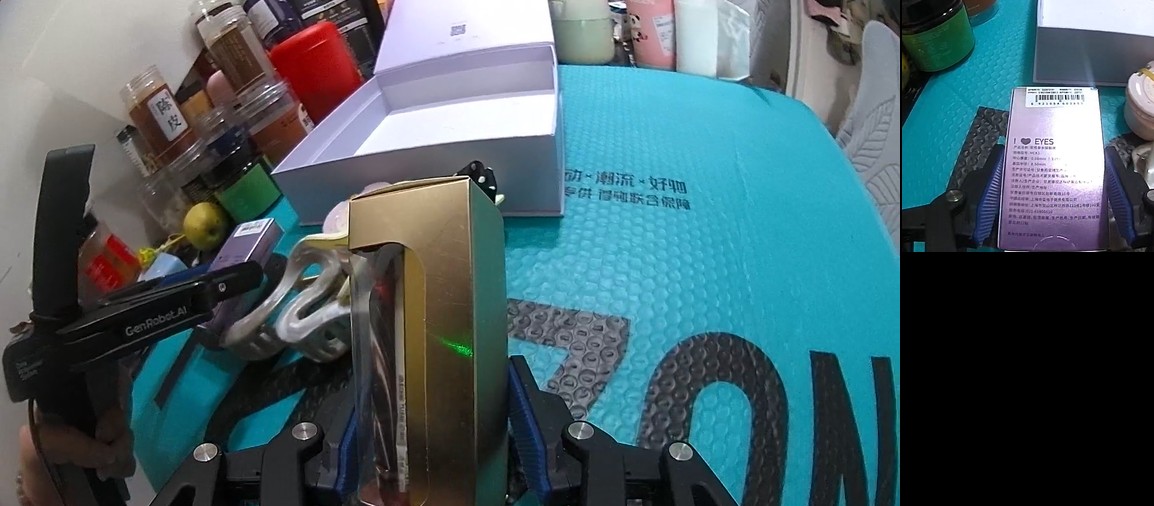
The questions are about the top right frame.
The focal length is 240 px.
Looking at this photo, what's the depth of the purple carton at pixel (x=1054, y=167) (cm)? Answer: 11.2 centimeters.
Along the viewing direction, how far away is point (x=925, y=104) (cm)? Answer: 19.5 centimeters.
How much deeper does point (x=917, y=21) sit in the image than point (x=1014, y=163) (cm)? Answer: 5.0 centimeters.
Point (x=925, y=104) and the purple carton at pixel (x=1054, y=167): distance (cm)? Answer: 13.8 centimeters.
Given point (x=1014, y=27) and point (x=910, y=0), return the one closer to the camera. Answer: Point (x=910, y=0).
